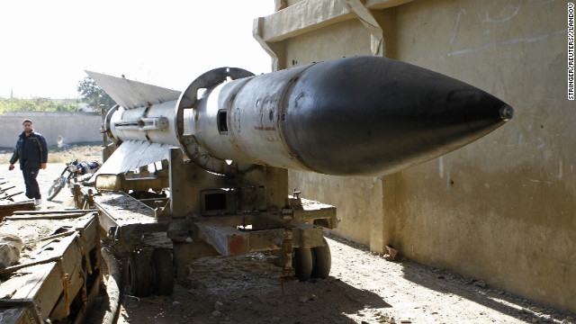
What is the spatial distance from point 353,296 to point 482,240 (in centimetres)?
136

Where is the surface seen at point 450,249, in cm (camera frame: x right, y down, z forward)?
(168, 91, 520)

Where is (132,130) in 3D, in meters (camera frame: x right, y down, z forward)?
(-2.02, -0.40, 6.56)

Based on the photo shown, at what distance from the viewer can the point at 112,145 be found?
8.11 metres

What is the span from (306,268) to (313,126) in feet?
8.05

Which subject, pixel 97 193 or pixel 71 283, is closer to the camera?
pixel 71 283

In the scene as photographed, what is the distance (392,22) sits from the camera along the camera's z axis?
19.3 ft

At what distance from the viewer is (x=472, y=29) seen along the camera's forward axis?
16.0 feet

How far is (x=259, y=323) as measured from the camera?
4004 millimetres

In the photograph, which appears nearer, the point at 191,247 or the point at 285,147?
the point at 285,147

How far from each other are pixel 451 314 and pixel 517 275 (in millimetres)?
807

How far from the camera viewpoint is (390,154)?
2549 mm

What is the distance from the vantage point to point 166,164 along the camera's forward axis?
7.05 meters

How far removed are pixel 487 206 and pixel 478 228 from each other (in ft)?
0.80

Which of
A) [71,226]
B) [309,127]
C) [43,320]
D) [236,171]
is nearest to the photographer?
[43,320]

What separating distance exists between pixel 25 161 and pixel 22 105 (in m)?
36.2

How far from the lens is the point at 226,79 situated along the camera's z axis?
4.89 m

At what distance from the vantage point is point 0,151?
2252cm

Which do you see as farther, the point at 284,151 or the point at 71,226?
the point at 71,226

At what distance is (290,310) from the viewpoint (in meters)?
4.27

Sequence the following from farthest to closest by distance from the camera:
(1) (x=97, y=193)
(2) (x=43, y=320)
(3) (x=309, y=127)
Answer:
(1) (x=97, y=193) > (3) (x=309, y=127) > (2) (x=43, y=320)

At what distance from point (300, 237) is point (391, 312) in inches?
41.2

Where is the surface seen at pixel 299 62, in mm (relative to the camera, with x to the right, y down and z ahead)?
(174, -1536, 7773)
